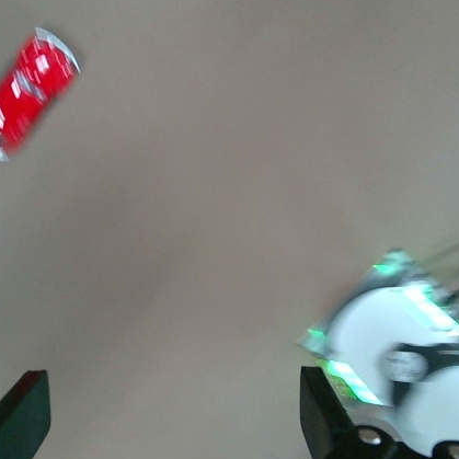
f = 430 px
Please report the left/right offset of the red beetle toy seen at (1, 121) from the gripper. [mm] 170 mm left
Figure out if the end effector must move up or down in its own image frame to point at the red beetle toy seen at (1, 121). up
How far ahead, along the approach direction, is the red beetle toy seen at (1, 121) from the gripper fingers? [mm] 222 mm
